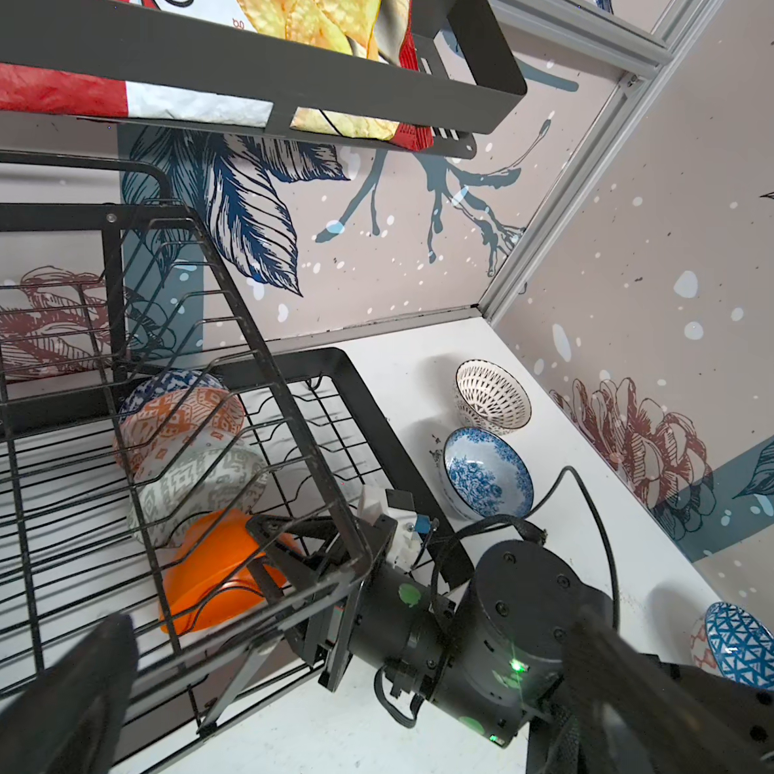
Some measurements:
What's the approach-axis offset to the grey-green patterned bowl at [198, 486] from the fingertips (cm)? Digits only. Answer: 22.1
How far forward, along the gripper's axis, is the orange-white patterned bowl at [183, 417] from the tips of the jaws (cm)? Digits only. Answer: 25.8
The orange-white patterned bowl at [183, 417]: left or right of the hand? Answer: left
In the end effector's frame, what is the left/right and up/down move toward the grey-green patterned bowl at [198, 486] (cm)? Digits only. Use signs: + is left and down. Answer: (+11.6, +14.2)
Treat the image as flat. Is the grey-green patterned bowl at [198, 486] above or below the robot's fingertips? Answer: above
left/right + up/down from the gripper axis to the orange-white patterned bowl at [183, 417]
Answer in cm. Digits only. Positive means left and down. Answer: (+13.3, +10.5)
